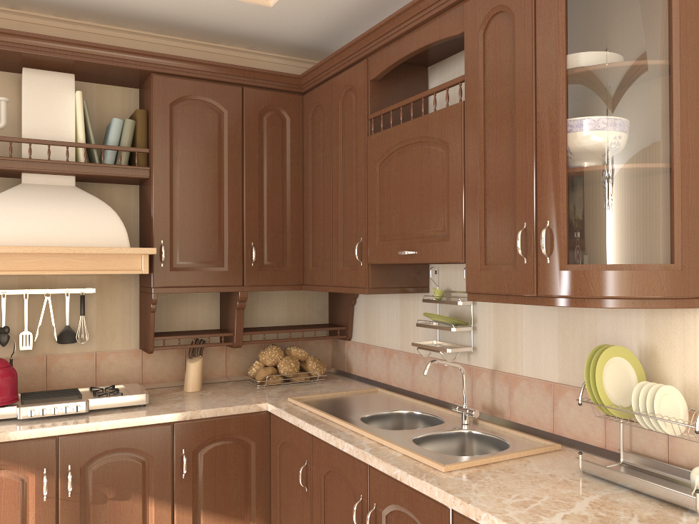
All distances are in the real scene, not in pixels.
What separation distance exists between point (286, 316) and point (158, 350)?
675mm

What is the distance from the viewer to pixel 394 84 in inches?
102

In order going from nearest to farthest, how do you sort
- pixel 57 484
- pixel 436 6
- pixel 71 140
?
pixel 436 6 < pixel 57 484 < pixel 71 140

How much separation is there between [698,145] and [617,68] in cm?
28

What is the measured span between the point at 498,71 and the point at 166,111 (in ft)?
4.96

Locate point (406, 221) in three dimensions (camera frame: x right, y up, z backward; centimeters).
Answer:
(20, 14, -227)

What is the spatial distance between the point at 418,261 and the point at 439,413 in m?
0.62

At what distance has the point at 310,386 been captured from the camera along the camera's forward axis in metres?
3.00

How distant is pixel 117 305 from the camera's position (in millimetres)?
2919

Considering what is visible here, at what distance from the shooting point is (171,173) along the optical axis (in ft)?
9.01

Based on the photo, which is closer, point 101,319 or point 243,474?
point 243,474

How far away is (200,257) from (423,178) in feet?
3.75

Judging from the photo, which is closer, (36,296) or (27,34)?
(27,34)

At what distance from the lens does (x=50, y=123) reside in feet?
8.63

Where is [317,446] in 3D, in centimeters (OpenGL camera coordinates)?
(-11, -65, -223)

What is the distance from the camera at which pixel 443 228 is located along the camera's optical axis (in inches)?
81.9

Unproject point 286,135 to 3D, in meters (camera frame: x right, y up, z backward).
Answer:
(-0.30, 0.60, -3.01)

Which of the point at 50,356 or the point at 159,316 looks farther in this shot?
the point at 159,316

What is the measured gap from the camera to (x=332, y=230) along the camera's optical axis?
2.79 metres

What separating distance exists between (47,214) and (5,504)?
3.48 feet

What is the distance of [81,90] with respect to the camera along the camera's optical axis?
286 centimetres

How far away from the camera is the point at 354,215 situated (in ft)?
8.57

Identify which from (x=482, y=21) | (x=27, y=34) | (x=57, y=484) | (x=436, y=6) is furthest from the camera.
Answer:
(x=27, y=34)
